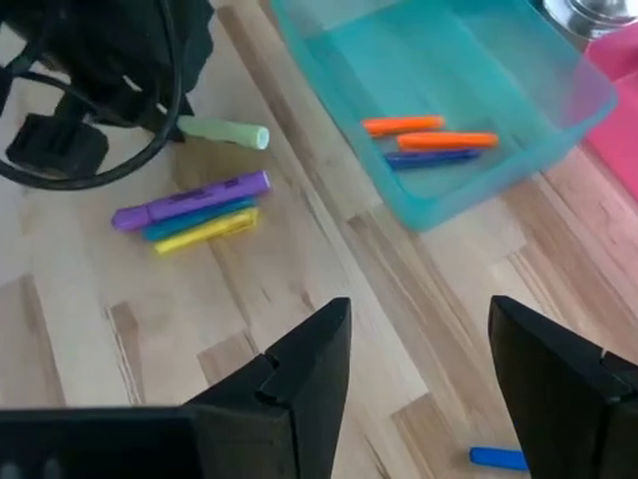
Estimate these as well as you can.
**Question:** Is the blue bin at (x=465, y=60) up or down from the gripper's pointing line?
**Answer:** You'd move up.

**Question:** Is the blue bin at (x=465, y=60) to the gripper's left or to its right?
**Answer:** Should be right.

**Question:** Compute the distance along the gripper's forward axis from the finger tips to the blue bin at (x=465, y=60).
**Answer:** The blue bin at (x=465, y=60) is 14.0 inches ahead.

